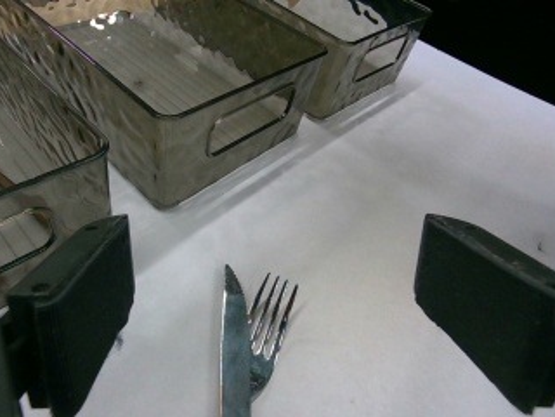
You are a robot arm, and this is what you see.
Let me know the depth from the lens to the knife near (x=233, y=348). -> about 19.2 cm
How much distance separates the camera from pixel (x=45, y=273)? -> about 6.6 cm
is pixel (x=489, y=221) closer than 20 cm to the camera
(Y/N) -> N
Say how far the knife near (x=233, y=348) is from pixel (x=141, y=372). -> about 4.7 cm
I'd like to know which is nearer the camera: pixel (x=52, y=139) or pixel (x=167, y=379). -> pixel (x=167, y=379)
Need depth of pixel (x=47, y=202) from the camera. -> about 15.5 cm
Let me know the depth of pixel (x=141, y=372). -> about 17.8 cm
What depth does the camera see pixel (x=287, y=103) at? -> about 28.6 cm
